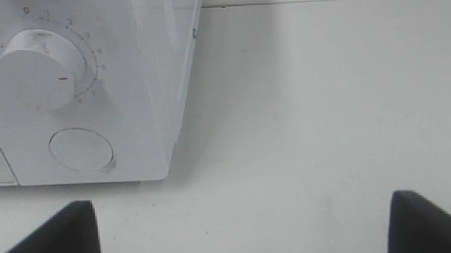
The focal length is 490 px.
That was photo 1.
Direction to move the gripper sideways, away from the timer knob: right.
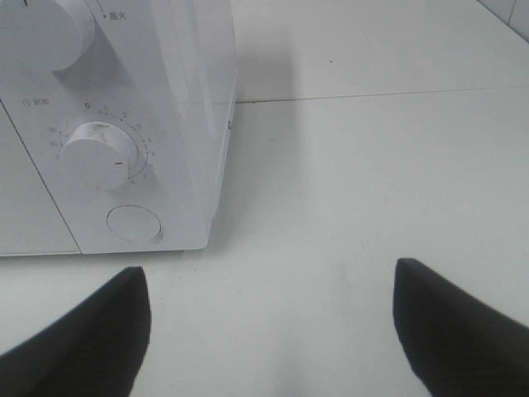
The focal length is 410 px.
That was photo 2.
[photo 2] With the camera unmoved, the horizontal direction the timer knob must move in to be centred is right.
